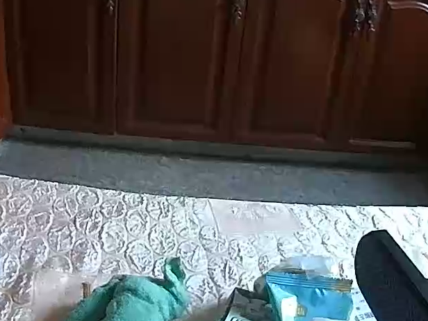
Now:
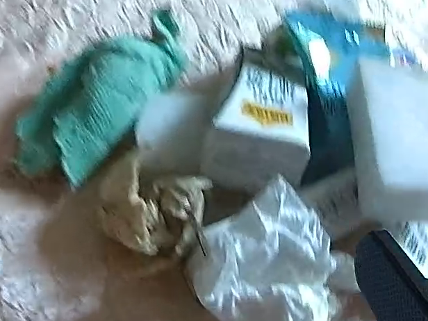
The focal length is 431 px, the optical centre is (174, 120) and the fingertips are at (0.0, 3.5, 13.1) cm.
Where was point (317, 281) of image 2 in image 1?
out of view
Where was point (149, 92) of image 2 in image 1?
out of view
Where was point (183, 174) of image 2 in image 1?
out of view
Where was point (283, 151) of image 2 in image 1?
out of view
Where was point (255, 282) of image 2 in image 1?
out of view
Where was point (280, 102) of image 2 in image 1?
out of view
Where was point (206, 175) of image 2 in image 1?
out of view
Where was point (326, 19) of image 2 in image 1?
[300, 278]
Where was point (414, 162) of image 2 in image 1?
out of view
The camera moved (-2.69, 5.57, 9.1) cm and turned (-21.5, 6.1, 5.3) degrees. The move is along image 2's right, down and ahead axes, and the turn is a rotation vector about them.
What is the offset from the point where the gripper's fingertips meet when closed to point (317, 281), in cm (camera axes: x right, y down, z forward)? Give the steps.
In image 1: out of view, so can't triangulate
Estimated depth ≈ 15.9 cm
Right of the camera ≈ 5.8 cm
Down from the camera ≈ 6.5 cm
Offset = (right, down, depth) - fingertips = (5.8, 6.5, 15.9) - (0.0, 3.5, 13.1) = (5.8, 3.0, 2.8) cm
Between the fingers? no
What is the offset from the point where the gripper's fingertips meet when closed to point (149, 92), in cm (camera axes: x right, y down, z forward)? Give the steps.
In image 1: out of view, so can't triangulate
Estimated depth ≈ 25.5 cm
Right of the camera = (x - centre x) × depth / focal length = (149 - 174) × 25.5 / 431 = -1.5 cm
Down from the camera = (y - centre y) × depth / focal length = (92 - 120) × 25.5 / 431 = -1.7 cm
Offset = (right, down, depth) - fingertips = (-1.5, -1.7, 25.5) - (0.0, 3.5, 13.1) = (-1.5, -5.2, 12.4) cm
Between the fingers? no
